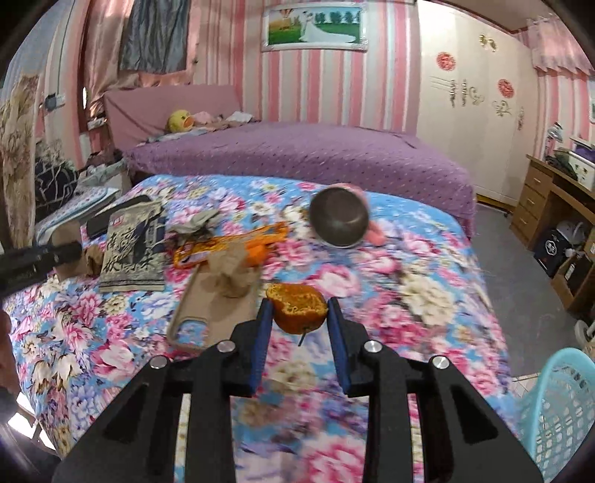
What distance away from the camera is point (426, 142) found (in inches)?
71.88

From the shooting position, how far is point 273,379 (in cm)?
14.4

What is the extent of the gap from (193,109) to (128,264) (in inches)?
91.64

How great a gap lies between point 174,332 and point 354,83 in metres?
2.94

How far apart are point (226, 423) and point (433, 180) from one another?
100.4 cm

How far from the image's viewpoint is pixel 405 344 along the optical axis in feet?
0.54

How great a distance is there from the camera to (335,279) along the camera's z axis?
23.4 centimetres

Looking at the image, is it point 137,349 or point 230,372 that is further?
point 137,349

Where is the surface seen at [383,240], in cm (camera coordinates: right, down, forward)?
(11.2, -0.5, 28.7)

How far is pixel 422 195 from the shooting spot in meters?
0.85

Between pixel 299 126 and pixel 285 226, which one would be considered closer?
pixel 285 226

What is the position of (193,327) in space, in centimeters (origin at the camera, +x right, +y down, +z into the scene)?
(-9.2, 7.4, 17.8)

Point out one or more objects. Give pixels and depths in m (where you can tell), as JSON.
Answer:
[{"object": "orange wrapper", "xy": [230, 244]}, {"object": "orange peel", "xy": [298, 307], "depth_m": 0.116}, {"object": "light blue mesh basket", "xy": [561, 411]}, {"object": "pink metal cup", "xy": [339, 220], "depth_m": 0.304}, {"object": "wooden desk", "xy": [550, 208]}, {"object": "printed snack bag", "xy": [134, 249], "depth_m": 0.218}]

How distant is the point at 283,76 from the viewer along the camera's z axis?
7.634ft

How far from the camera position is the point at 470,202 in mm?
767

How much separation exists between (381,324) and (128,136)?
1.92 m

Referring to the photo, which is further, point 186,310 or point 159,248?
point 159,248

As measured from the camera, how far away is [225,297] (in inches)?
8.21
